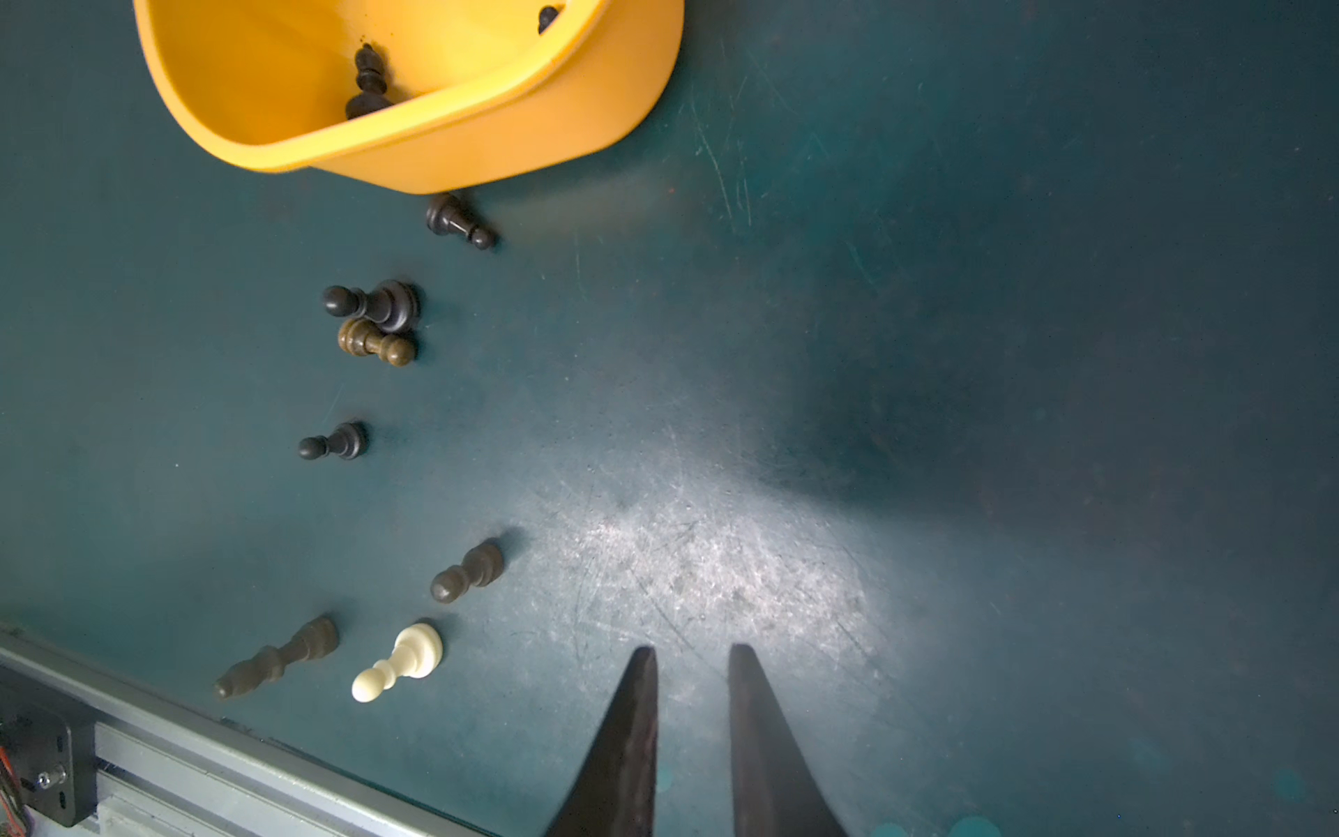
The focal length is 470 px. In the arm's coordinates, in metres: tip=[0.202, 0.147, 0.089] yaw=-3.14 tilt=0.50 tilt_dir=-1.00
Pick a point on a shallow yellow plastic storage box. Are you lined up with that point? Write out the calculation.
Shallow yellow plastic storage box: pixel (513, 100)
Where the gripper would land: (678, 679)
Error right in the image ≈ -0.050 m
Error up in the image ≈ 0.123 m
Image right, in the arm's axes = (cos(yaw), sin(yaw)) = (cos(-3.14), sin(-3.14)) = (-1.000, -0.002)
Image up, in the arm's axes = (-sin(yaw), cos(yaw)) = (0.002, -1.000)
Move = error right · image right + error up · image up = -0.050 · (-1.000, -0.002) + 0.123 · (0.002, -1.000) = (0.050, -0.123) m
New position = tip + move = (0.202, 0.147) + (0.050, -0.123) = (0.252, 0.024) m
Distance to move = √(0.050² + (-0.123)²) = 0.133 m
Lined up (within 0.02 m)? 0.133 ≥ 0.02, so no
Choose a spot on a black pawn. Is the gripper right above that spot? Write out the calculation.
Black pawn: pixel (346, 443)
Where the gripper would land: (678, 679)
Error right in the image ≈ -0.177 m
Error up in the image ≈ 0.030 m
Image right, in the arm's axes = (cos(yaw), sin(yaw)) = (cos(-3.14), sin(-3.14)) = (-1.000, -0.002)
Image up, in the arm's axes = (-sin(yaw), cos(yaw)) = (0.002, -1.000)
Move = error right · image right + error up · image up = -0.177 · (-1.000, -0.002) + 0.030 · (0.002, -1.000) = (0.177, -0.030) m
New position = tip + move = (0.202, 0.147) + (0.177, -0.030) = (0.379, 0.117) m
Distance to move = √(0.177² + (-0.030)²) = 0.180 m
Lined up (within 0.02 m)? 0.180 ≥ 0.02, so no
